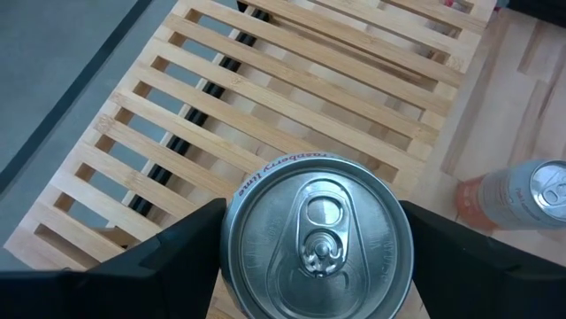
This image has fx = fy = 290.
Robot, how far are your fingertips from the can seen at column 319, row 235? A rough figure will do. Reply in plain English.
About 2 cm from the can seen at column 319, row 235.
